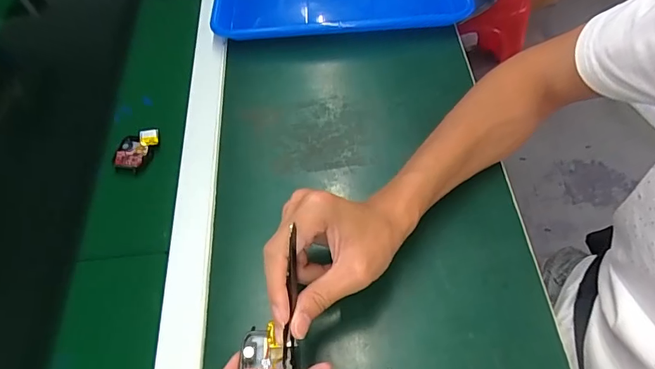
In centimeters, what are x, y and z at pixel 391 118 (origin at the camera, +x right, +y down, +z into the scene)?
(7.2, -7.4, 48.0)

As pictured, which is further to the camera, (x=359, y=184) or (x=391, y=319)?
(x=359, y=184)

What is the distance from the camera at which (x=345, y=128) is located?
1.560 ft

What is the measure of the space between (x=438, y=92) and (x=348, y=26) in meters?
0.139

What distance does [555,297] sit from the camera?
1.724 ft

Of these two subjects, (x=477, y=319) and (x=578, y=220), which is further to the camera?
(x=578, y=220)

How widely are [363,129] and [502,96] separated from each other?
0.145m

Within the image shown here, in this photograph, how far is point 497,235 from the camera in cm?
39.9

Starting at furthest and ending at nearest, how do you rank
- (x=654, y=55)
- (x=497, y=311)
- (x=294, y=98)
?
1. (x=294, y=98)
2. (x=497, y=311)
3. (x=654, y=55)

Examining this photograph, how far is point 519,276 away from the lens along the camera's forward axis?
1.242 ft

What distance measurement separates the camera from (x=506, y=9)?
1038 millimetres

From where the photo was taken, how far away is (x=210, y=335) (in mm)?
376

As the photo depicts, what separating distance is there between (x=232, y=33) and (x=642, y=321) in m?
0.515

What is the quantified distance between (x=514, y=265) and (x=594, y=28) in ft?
0.695

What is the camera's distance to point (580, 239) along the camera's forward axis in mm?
1160

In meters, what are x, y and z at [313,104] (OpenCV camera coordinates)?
(-0.017, -0.093, 0.498)

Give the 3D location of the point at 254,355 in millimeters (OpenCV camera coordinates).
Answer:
(-55, 129, 323)

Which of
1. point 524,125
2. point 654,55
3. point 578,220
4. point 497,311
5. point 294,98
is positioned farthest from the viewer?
point 578,220

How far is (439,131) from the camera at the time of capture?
0.410 m

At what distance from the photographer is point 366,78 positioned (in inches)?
20.58

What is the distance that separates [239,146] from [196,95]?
0.107 meters

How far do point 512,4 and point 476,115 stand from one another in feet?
2.594

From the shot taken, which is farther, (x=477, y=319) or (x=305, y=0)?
(x=305, y=0)
